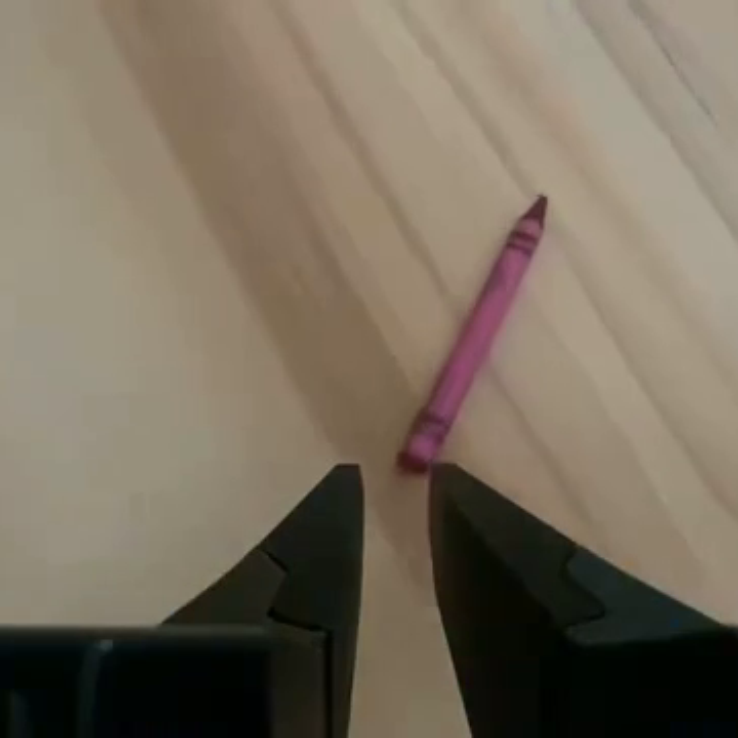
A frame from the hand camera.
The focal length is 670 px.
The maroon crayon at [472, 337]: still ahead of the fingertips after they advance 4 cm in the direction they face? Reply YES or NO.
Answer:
YES
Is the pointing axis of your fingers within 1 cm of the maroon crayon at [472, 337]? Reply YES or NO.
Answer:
NO
